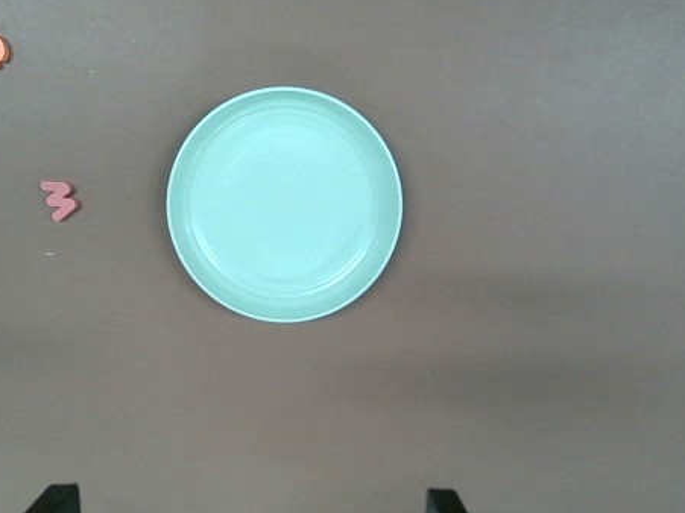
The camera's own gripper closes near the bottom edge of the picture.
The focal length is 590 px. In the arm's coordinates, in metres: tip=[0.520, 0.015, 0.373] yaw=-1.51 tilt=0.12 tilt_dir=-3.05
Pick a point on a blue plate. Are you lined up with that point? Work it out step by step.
Blue plate: pixel (284, 185)
Where the gripper would land: (279, 256)
Error right in the image ≈ 0.006 m
Error up in the image ≈ 0.063 m
Image right, in the arm's axes = (cos(yaw), sin(yaw)) = (cos(-1.51), sin(-1.51)) = (0.061, -0.998)
Image up, in the arm's axes = (-sin(yaw), cos(yaw)) = (0.998, 0.061)
Move = error right · image right + error up · image up = 0.006 · (0.061, -0.998) + 0.063 · (0.998, 0.061) = (0.063, -0.002) m
Goal = tip + move = (0.520, 0.015) + (0.063, -0.002) = (0.583, 0.013) m
Distance to move = √(0.063² + (-0.002)²) = 0.063 m
Lined up (within 0.02 m)? 0.063 ≥ 0.02, so no
